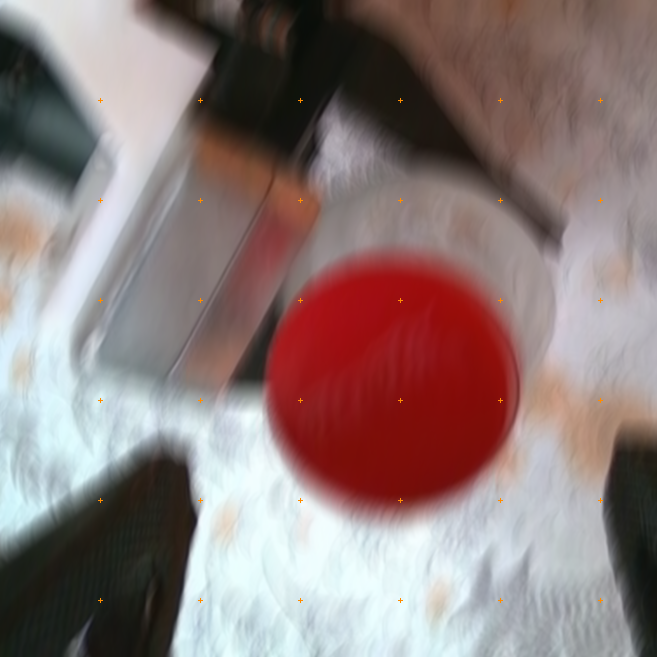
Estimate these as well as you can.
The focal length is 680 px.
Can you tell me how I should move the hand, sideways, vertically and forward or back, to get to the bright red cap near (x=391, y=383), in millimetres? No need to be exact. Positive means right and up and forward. (-2, 21, -7)
